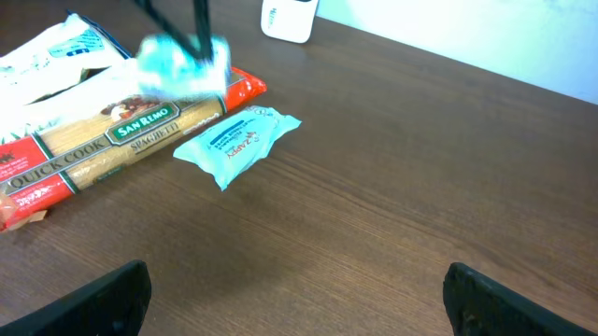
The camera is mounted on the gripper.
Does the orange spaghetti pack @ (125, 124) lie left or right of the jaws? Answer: left
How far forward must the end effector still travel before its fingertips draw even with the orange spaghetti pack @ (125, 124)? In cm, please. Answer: ~24.0 cm
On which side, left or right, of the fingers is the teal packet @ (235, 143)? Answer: left
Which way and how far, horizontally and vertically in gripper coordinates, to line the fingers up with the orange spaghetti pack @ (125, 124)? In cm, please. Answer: left: 18.5 cm, then down: 2.2 cm
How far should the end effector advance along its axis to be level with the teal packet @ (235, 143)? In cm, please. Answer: ~23.4 cm
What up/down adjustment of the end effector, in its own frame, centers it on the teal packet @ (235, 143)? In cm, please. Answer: down: 4.1 cm
